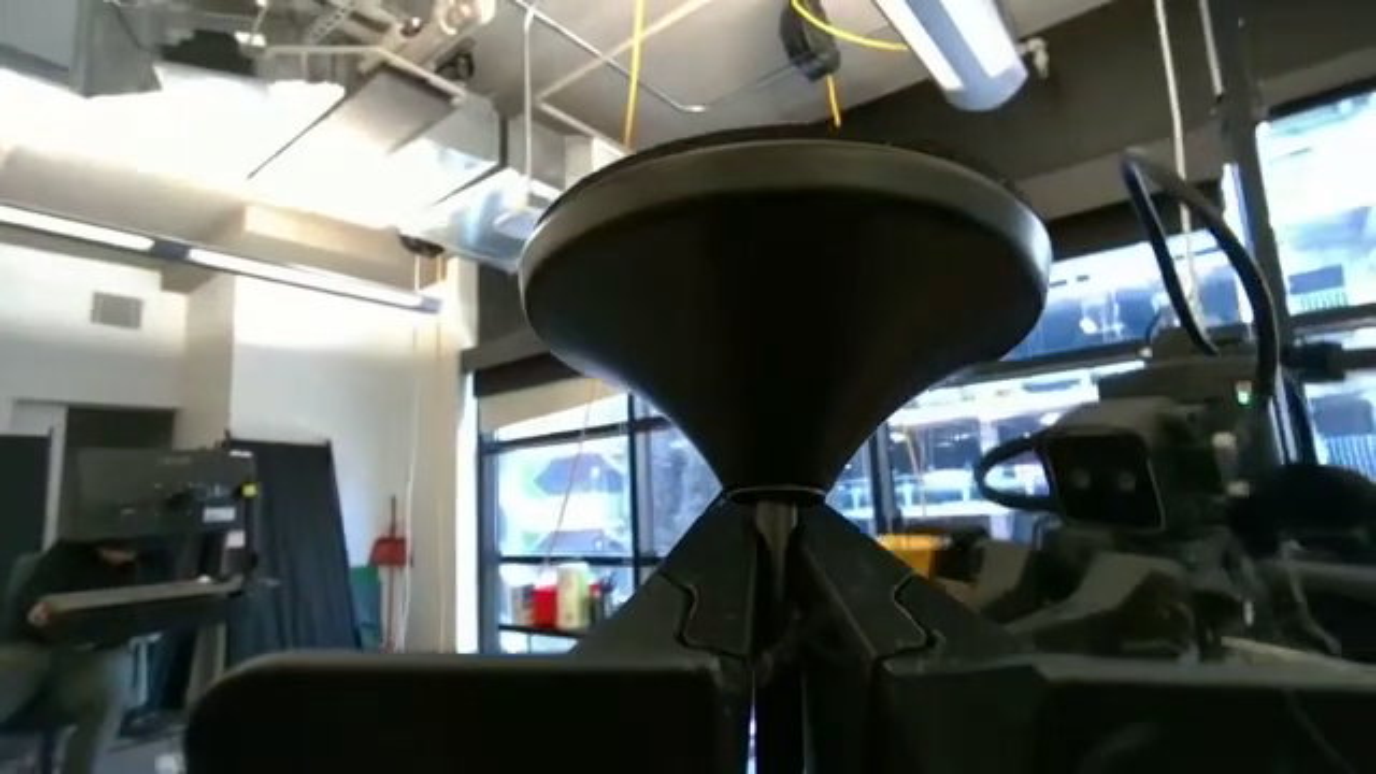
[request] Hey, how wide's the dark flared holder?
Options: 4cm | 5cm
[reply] 5cm
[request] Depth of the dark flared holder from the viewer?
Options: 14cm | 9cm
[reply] 9cm
